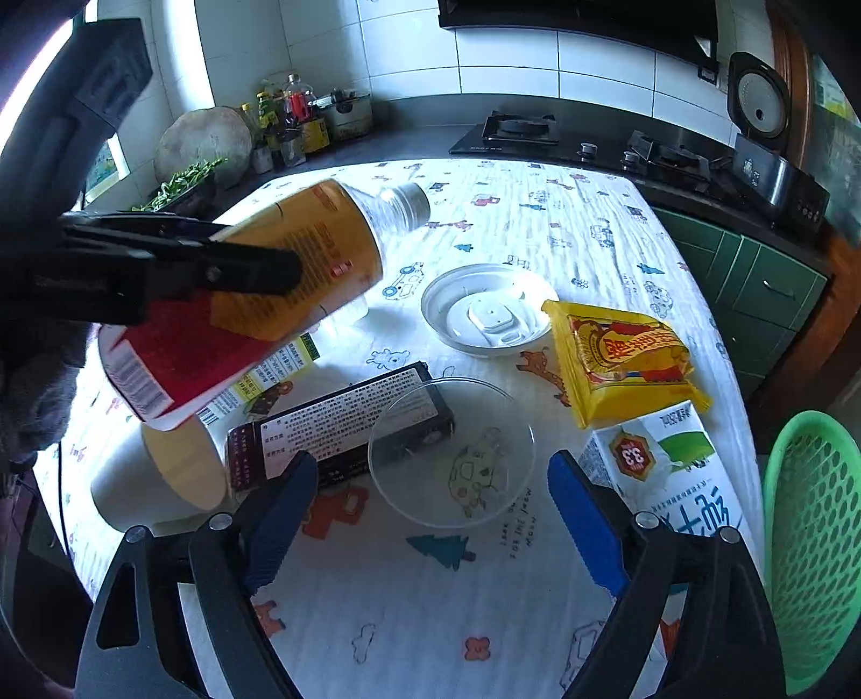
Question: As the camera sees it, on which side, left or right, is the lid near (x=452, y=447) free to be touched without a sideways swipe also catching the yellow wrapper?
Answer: Left.

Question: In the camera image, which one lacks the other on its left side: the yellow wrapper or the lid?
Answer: The lid.

